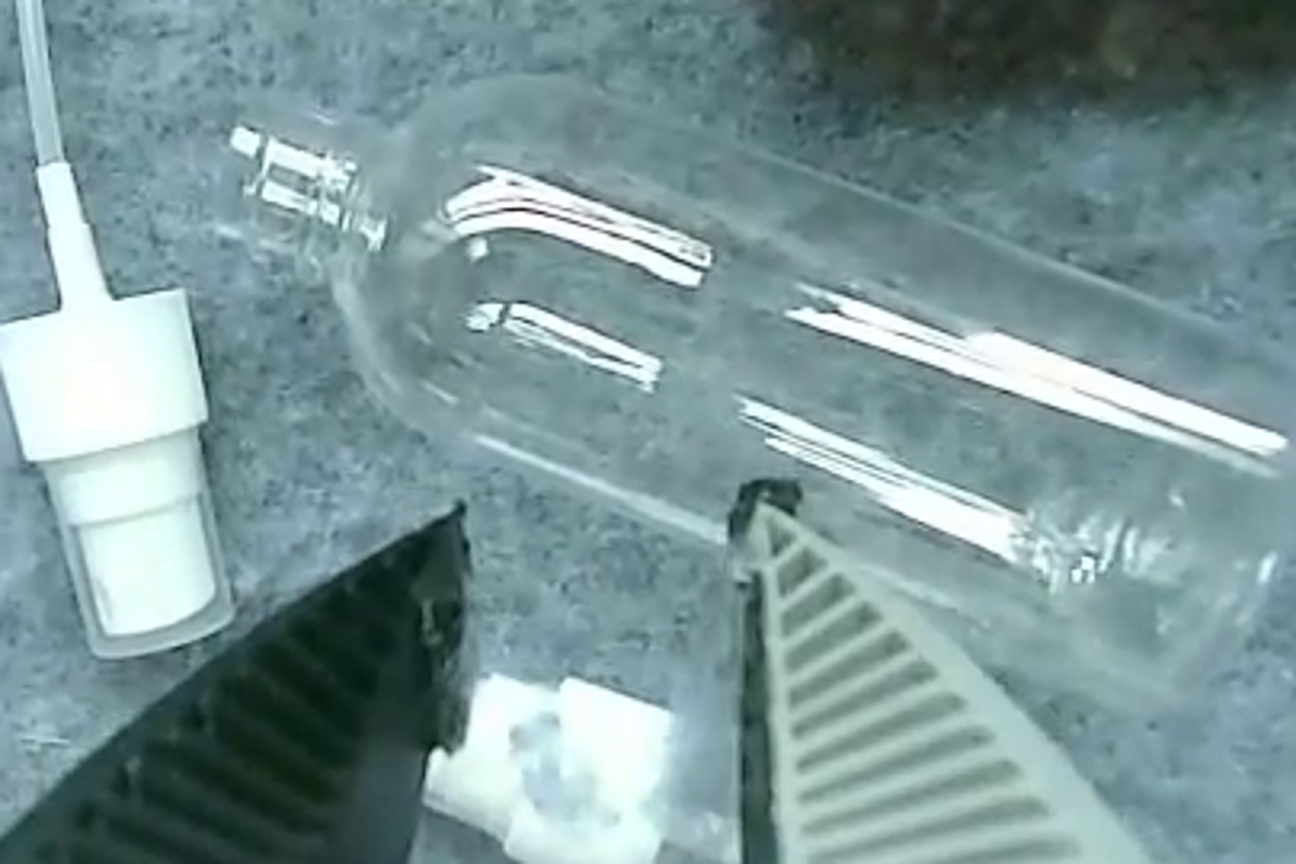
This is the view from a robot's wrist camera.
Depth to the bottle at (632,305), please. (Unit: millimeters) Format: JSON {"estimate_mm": 174}
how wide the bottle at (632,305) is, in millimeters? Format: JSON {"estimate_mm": 46}
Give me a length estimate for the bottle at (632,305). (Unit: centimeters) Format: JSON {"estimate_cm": 13.2}
